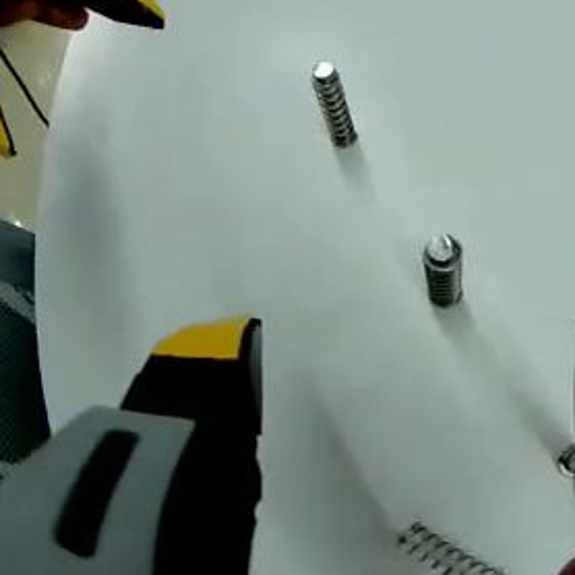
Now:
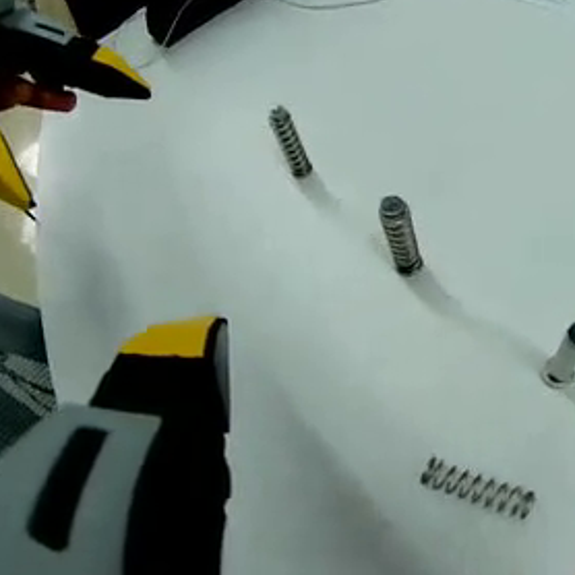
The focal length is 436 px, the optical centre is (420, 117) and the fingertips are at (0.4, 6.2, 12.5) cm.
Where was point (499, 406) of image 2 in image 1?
[498, 479]
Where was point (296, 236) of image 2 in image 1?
[325, 221]
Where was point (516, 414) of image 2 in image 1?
[511, 490]
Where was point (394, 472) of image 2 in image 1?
[378, 522]
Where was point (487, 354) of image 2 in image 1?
[503, 420]
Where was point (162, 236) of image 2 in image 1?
[176, 190]
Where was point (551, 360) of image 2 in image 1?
[571, 446]
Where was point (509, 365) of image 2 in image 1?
[521, 436]
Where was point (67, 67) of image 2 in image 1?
out of view
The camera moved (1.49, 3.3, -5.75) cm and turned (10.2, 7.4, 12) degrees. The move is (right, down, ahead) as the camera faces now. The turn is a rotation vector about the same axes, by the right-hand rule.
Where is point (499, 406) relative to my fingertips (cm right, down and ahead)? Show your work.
Match in image 1: (498, 479)
Lens distortion: too large to triangulate
Estimated depth ≈ 17.2 cm
Right of the camera ≈ 3.8 cm
Down from the camera ≈ 13.7 cm
From the fingertips = (right, down, depth) - fingertips = (3.8, 13.7, 17.2) - (0.4, 6.2, 12.5) = (3.4, 7.5, 4.7) cm
Between the fingers? no
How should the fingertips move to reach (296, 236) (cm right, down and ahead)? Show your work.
Match in image 1: (325, 221)
Lens distortion: small
Corrected for the turn = (325, 221) rotated by (-10.2, -7.4, -12) degrees = (291, 339)
Parallax in y = 339 - 236 = 103 px
Pixels from centre = 339 - 117 = 222 px
Depth = (focal length × move down - pixels from centre × move ahead) / parallax = (436 × 3.3 - 222 × (-5.75)) / 103 = (1438.8 - (-1276.5)) / 103 = 2715.3 / 103 = 26.4 cm
Right of the camera ≈ -7.9 cm
Down from the camera ≈ 7.6 cm
From the fingertips = (right, down, depth) - fingertips = (-7.9, 7.6, 26.4) - (0.4, 6.2, 12.5) = (-8.3, 1.4, 13.9) cm
Between the fingers? no
